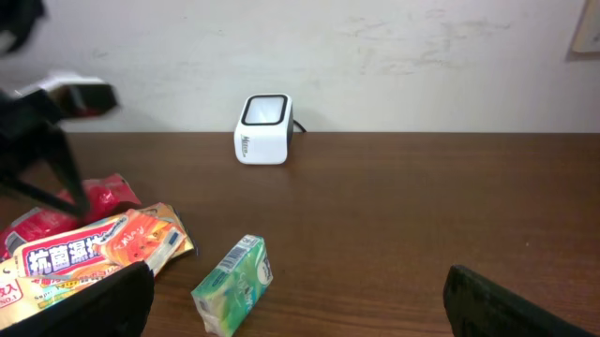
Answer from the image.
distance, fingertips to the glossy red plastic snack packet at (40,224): 337 millimetres
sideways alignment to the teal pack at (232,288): 53 millimetres left
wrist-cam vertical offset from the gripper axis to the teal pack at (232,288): 119 millimetres down
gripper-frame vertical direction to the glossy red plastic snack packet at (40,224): down
